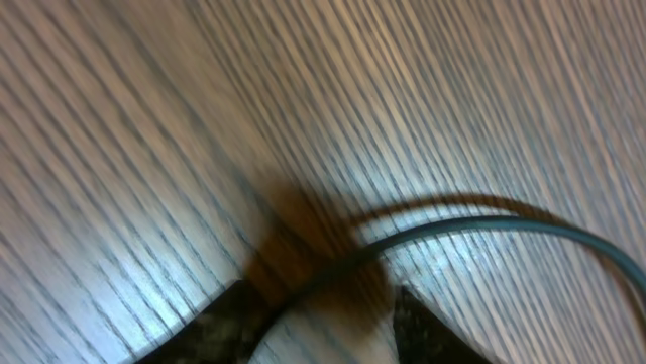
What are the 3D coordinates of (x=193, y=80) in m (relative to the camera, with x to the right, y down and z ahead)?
(-0.036, -0.028, 0.090)

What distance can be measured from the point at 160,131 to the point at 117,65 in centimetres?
2.1

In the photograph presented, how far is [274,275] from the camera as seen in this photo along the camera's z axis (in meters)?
0.098

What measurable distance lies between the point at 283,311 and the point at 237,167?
46mm

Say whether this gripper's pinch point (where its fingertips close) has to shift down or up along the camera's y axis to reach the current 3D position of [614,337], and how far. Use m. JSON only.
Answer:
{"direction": "down", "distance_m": 0.018}

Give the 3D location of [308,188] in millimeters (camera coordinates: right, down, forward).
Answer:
(-5, 2, 96)

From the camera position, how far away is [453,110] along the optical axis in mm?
97

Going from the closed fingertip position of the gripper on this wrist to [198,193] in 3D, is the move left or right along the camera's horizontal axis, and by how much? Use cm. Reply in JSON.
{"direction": "left", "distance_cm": 3.5}

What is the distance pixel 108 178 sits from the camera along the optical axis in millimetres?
92

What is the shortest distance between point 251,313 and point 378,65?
3.17 inches

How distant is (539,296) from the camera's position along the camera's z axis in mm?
105

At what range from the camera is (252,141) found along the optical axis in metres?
0.093

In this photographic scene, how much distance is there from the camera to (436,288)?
0.102m

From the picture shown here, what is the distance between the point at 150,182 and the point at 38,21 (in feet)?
0.165

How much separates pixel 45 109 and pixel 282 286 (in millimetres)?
82

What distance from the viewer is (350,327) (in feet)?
0.333

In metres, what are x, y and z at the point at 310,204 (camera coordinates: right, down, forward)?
(-0.004, 0.006, 0.096)

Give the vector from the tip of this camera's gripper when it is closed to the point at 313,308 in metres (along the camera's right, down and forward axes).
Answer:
(-0.002, 0.005, 0.005)

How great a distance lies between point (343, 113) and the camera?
94 millimetres

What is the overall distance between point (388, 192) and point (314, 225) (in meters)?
0.024

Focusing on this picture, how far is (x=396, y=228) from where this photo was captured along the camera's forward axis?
0.326 ft

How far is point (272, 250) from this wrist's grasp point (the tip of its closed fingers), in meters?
0.020
